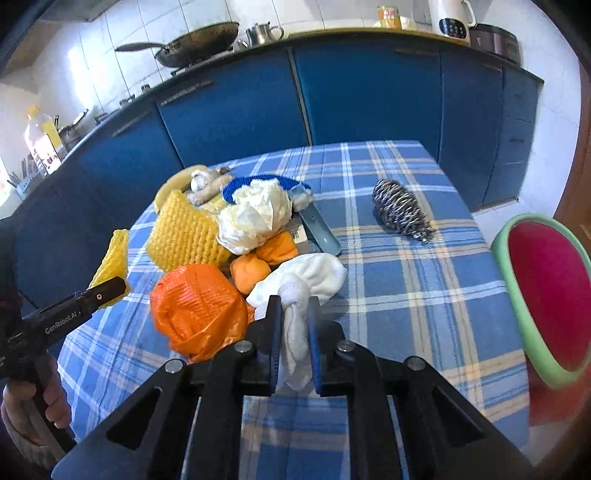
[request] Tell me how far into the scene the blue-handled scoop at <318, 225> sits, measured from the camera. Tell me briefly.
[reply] The camera sees the blue-handled scoop at <318, 225> at a depth of 22.0 centimeters.
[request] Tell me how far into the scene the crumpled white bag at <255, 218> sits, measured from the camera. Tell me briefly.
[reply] The camera sees the crumpled white bag at <255, 218> at a depth of 16.9 centimeters.
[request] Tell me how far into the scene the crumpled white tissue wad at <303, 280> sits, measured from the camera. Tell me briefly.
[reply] The camera sees the crumpled white tissue wad at <303, 280> at a depth of 14.0 centimeters.
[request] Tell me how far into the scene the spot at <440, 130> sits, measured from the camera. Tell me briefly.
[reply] The camera sees the spot at <440, 130> at a depth of 58.6 centimeters.
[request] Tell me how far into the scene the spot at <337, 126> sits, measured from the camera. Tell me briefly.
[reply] The camera sees the spot at <337, 126> at a depth of 57.3 centimeters.
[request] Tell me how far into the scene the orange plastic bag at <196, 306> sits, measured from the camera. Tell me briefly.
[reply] The camera sees the orange plastic bag at <196, 306> at a depth of 16.2 centimeters.
